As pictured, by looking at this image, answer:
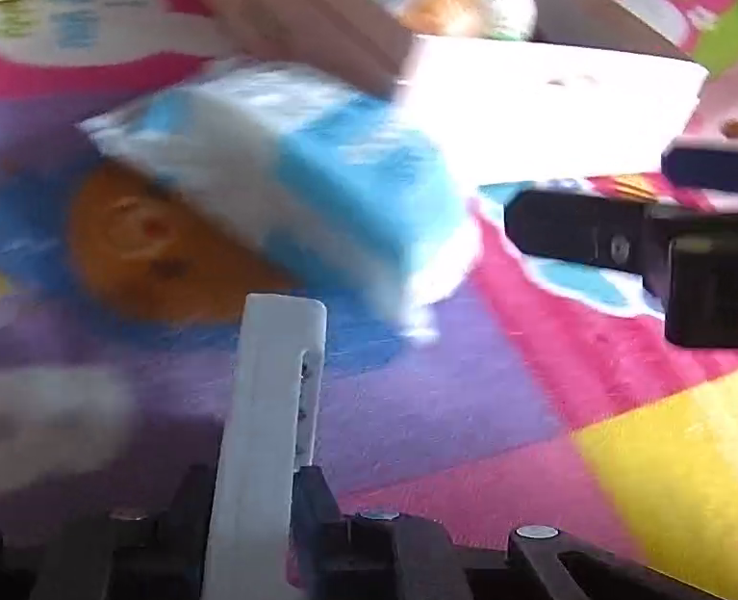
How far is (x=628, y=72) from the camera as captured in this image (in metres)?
0.30

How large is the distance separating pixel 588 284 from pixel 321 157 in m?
0.13

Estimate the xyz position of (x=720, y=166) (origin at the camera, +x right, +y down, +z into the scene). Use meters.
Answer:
(0.126, -0.046, 0.230)

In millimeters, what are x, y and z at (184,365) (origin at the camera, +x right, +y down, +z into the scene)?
(-50, 18, 192)

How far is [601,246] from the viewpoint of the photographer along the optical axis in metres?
0.18

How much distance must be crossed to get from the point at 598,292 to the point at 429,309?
0.08m

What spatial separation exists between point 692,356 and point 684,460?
5.6 centimetres

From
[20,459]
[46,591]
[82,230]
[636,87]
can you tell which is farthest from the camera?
[636,87]

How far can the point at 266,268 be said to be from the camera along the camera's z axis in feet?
0.75

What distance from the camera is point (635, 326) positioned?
269 mm

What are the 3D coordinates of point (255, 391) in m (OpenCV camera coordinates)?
(-0.020, 0.016, 0.127)

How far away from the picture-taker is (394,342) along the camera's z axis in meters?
0.22

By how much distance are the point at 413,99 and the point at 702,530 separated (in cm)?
17.4

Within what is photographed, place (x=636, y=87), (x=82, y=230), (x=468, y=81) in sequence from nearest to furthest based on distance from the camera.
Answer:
1. (x=82, y=230)
2. (x=468, y=81)
3. (x=636, y=87)

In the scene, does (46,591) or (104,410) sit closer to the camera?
(46,591)

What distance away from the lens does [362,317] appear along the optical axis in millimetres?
226

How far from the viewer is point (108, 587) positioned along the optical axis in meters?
0.07

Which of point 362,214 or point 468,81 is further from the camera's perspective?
point 468,81

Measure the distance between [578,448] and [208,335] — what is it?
0.12m

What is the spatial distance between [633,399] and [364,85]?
0.15 m

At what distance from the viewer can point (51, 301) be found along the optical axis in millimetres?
192

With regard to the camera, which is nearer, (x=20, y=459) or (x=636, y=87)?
(x=20, y=459)

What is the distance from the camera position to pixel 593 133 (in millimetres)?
316
